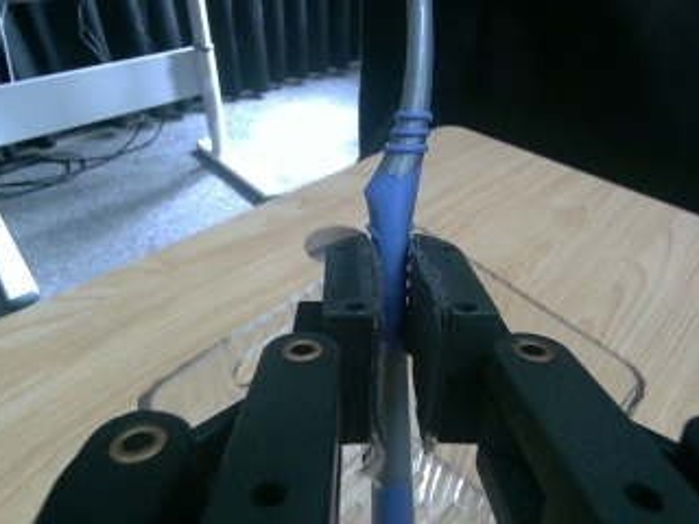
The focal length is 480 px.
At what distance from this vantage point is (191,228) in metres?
1.361

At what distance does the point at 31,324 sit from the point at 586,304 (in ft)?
1.153

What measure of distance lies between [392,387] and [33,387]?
239mm

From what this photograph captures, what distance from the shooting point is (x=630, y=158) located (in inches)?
45.61

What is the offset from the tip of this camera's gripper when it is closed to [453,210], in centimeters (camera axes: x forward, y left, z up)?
(28.1, -7.7, 5.0)

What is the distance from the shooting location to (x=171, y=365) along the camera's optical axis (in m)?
0.265

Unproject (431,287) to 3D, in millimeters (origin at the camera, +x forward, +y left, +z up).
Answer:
(86, -15, -5)

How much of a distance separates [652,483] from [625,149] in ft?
4.329

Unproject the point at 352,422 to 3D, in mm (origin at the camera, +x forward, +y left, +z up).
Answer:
(82, -1, -28)

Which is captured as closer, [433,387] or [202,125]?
[433,387]

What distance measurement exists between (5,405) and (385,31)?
1.371m

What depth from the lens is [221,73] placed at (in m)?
2.063

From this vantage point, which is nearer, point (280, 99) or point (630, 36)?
point (630, 36)

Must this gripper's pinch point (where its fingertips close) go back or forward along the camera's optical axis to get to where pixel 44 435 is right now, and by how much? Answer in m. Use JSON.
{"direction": "forward", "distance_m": 0.116}

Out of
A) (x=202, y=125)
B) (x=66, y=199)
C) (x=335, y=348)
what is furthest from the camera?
(x=202, y=125)

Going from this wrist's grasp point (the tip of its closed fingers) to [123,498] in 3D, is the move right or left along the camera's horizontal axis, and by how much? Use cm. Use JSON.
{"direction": "left", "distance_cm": 3.2}

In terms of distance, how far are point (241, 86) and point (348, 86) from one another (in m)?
0.510

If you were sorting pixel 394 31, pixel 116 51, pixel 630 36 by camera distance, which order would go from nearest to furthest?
pixel 630 36 → pixel 394 31 → pixel 116 51

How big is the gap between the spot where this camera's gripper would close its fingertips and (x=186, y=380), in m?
0.056

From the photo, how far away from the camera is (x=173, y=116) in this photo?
1.986 m

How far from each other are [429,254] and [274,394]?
1.89 inches

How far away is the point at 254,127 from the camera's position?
6.240ft

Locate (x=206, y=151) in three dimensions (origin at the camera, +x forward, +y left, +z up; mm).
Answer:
(1679, 509, 392)

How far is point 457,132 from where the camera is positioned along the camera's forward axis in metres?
0.515

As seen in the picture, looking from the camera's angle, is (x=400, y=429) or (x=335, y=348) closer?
(x=335, y=348)

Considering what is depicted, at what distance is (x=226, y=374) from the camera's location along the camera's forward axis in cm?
13.2

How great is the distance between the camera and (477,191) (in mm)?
420
